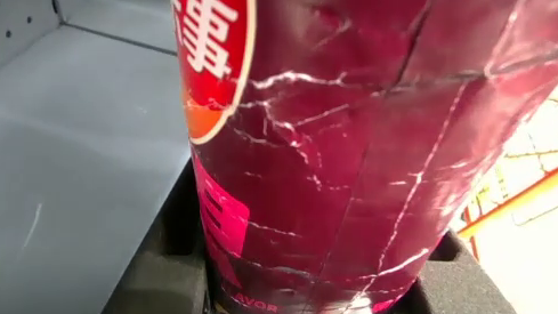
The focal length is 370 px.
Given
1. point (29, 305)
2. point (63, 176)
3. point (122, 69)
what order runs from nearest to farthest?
point (29, 305) → point (63, 176) → point (122, 69)

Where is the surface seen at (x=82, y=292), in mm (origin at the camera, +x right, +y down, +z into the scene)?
(-90, 62, 163)

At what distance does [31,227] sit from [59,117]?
7.8cm

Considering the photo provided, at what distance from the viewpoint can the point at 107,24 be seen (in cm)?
30.0

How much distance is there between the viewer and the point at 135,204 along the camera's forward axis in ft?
0.65

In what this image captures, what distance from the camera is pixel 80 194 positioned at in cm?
19.5

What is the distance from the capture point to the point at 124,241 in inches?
7.19

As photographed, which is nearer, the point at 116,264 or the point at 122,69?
the point at 116,264

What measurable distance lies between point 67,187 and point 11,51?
0.411 ft

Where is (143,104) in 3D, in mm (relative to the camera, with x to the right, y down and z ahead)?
(-92, -35, 249)

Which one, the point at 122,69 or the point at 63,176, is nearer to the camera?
the point at 63,176

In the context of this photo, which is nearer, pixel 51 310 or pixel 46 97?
pixel 51 310

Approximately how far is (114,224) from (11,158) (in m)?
0.07

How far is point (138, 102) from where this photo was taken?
0.816ft

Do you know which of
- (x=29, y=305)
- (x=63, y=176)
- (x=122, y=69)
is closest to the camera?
(x=29, y=305)

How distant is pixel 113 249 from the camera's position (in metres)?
0.18

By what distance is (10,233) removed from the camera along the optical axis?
0.17 m

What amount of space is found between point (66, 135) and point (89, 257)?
0.08 meters

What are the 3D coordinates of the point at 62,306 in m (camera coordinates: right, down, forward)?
(-0.096, 0.066, 0.158)

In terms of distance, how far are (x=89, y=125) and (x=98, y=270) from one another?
0.320ft

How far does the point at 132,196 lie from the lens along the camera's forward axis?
201mm

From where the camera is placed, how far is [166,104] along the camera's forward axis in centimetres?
25.4
